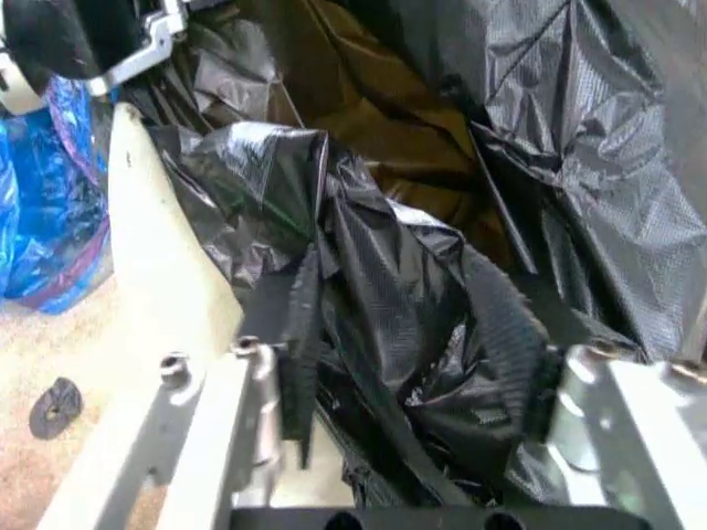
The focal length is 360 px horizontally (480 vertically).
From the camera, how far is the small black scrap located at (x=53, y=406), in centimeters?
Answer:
51.9 cm
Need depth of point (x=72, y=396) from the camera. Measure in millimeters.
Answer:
527 mm
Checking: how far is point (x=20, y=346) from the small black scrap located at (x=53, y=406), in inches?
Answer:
4.4 in
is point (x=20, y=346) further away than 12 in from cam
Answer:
Yes
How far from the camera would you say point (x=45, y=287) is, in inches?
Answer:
22.0 in
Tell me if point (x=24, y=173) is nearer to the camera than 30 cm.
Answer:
No
